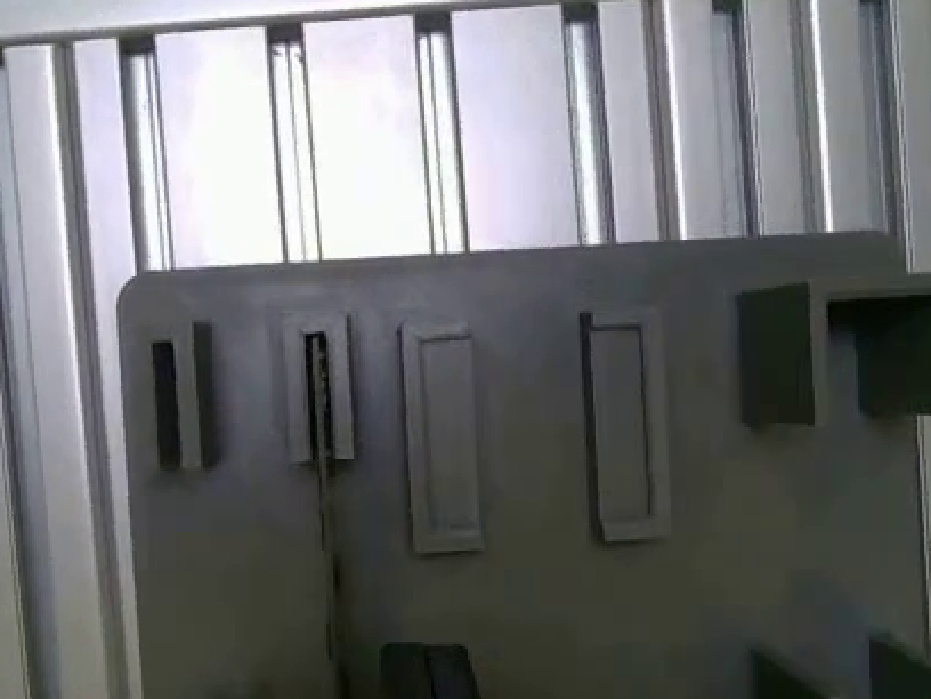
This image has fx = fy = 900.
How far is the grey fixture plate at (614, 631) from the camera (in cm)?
23.8
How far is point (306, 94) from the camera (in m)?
0.240
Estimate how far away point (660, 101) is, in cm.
24.1
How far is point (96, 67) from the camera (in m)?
0.238
